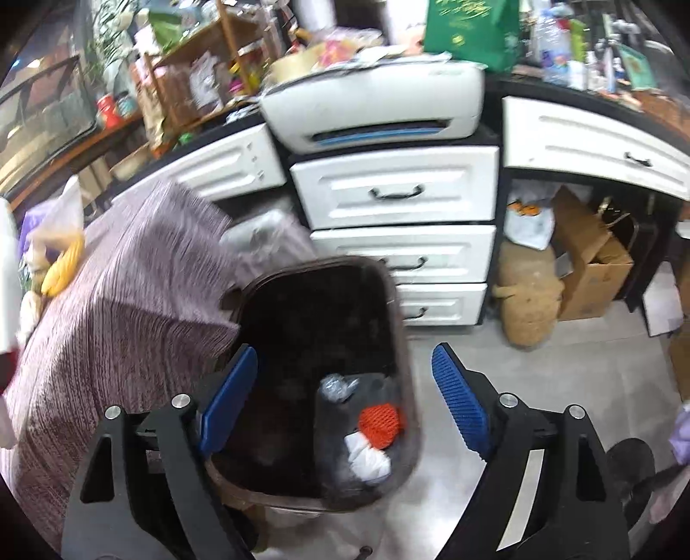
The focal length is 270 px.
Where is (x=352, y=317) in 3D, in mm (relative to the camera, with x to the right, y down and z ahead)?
(9, 59, 410)

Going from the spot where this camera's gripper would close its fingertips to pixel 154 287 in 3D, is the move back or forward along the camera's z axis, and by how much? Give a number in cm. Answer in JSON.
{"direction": "forward", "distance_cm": 5.1}

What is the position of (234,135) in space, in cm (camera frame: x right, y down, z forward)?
(-24.3, -31.6, 48.1)

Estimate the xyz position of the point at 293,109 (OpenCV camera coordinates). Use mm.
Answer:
(-95, -308, 401)

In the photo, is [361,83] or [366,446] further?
[366,446]

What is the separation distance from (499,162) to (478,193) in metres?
0.083

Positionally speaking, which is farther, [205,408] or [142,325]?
[142,325]

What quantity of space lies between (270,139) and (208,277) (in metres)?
0.357

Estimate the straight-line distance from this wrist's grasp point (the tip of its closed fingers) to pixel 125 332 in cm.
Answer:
17.0

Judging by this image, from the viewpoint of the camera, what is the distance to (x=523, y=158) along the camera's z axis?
39.7 centimetres

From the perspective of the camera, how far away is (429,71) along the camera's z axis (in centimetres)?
30.3

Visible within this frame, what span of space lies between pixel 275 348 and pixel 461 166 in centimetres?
47.3

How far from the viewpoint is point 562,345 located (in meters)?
0.641

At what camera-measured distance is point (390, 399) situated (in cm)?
46.8

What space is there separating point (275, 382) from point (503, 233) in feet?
1.885

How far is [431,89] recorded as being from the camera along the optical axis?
328 millimetres

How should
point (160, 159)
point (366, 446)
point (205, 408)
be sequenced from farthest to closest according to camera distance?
point (160, 159) > point (366, 446) > point (205, 408)

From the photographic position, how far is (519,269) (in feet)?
2.092

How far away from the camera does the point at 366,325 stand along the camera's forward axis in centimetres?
41.1

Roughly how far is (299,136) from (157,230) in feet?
1.162

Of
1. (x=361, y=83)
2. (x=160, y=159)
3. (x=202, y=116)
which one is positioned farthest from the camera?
(x=202, y=116)

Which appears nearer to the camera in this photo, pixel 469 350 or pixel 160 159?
pixel 160 159

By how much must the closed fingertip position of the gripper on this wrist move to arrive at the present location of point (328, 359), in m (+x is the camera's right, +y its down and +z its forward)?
(-0.034, 0.115, 0.363)

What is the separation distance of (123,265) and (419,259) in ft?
1.905

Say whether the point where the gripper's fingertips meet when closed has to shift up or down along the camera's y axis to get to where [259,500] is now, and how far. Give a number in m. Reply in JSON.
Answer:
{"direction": "down", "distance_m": 0.140}

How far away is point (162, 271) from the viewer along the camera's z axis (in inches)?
7.95

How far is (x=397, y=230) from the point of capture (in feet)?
1.893
